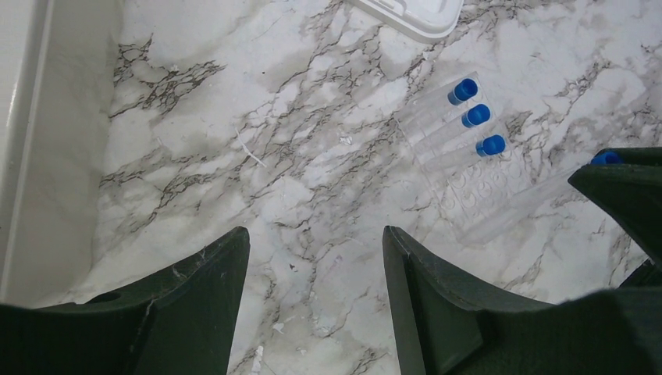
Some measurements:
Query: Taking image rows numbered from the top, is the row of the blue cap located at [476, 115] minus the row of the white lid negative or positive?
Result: positive
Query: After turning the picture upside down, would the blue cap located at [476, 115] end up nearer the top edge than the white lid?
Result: yes
